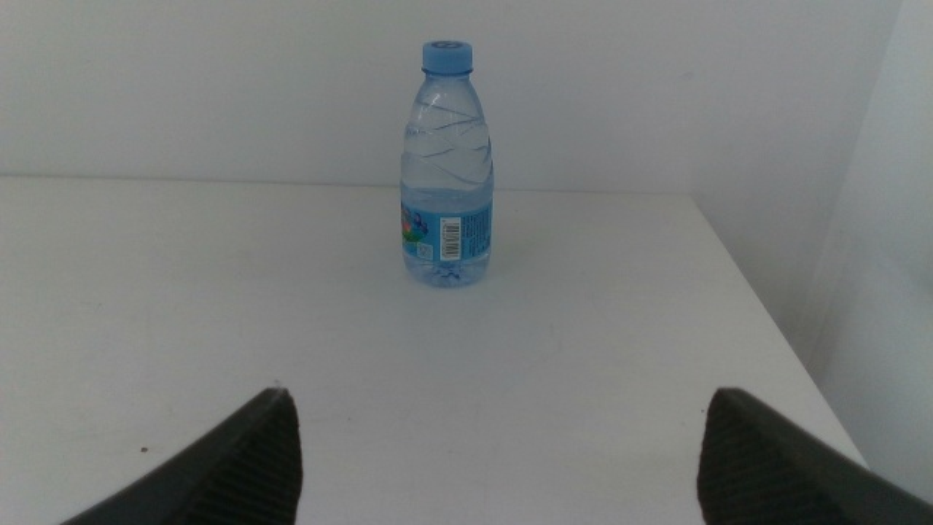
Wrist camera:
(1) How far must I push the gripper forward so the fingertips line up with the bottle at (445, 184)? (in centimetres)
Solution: 33.3cm
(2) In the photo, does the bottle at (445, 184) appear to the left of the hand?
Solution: yes
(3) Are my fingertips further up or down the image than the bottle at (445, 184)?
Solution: down
